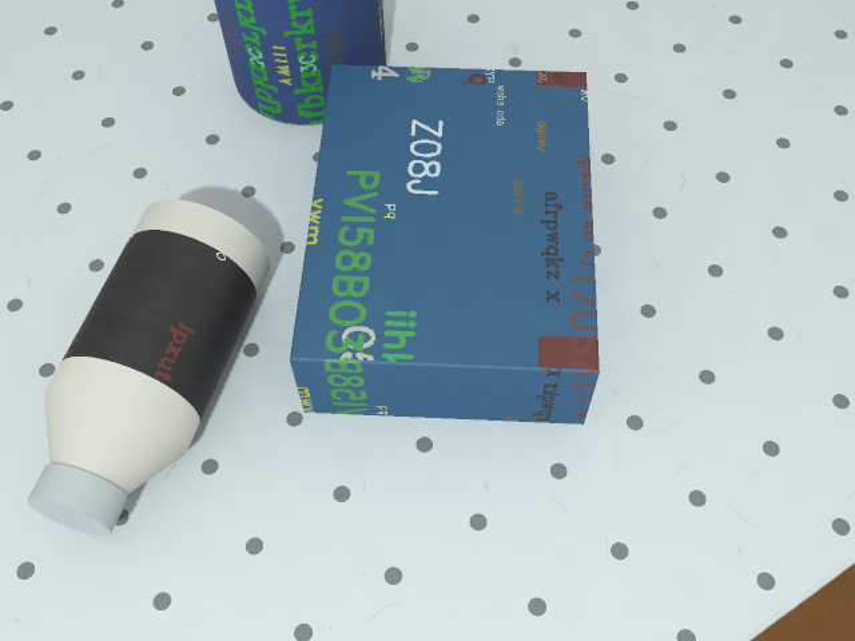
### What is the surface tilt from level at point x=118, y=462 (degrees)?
Roughly 55°.

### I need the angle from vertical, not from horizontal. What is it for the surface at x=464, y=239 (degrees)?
Roughly 90°.

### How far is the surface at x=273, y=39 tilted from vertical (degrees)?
Roughly 0°.

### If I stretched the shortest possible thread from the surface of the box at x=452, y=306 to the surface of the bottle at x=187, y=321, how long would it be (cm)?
Roughly 1.7 centimetres.

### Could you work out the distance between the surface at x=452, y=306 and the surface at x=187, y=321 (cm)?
Roughly 9.5 centimetres.

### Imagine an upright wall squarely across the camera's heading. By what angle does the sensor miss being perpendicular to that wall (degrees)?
Roughly 31°.

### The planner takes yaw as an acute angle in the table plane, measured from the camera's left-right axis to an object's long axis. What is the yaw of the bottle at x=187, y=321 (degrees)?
Roughly 74°.

